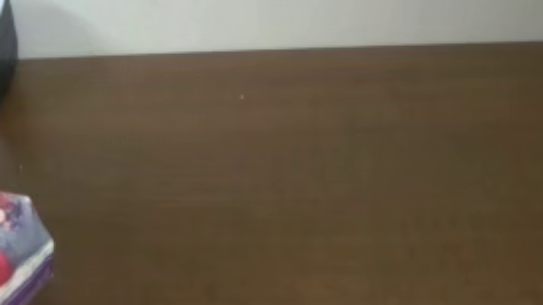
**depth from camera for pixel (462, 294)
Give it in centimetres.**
roughly 34.8 cm

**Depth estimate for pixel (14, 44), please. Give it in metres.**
roughly 0.565 m

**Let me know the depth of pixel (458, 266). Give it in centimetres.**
roughly 36.6 cm

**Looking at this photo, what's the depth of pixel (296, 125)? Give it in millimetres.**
roughly 502 mm

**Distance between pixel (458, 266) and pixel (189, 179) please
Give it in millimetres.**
roughly 180 mm

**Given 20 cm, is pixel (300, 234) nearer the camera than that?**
no

